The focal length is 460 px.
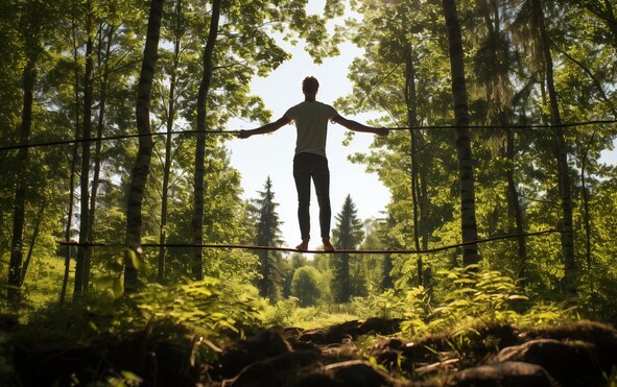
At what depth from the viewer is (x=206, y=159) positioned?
75.7ft

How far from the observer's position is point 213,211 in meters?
24.2

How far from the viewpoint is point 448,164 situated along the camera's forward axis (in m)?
25.3

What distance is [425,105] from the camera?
22083 mm

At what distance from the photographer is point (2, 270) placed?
52.6ft

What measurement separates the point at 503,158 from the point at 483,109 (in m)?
2.38

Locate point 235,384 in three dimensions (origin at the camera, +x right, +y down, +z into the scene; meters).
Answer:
(-0.55, 1.43, 3.44)

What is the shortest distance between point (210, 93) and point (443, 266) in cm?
1271

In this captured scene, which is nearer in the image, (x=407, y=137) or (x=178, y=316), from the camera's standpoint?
(x=178, y=316)

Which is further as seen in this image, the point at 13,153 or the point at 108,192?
the point at 108,192

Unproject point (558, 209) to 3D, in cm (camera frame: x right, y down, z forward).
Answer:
(1203, 75, 2210)

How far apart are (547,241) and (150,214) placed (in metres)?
23.6

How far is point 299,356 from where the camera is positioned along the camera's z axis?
365cm

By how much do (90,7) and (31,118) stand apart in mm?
4374

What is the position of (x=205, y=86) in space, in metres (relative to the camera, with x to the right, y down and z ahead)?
(-3.14, -3.26, 13.91)

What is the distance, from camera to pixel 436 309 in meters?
4.83

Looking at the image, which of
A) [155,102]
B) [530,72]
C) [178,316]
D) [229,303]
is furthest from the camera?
[155,102]

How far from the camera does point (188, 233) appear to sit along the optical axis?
837 inches

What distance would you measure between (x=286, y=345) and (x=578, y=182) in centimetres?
2718

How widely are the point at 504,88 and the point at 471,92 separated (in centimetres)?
157

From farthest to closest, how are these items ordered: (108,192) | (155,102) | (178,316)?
(108,192), (155,102), (178,316)

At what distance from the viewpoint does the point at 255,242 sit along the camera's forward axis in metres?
61.9

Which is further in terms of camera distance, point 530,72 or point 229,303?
point 530,72
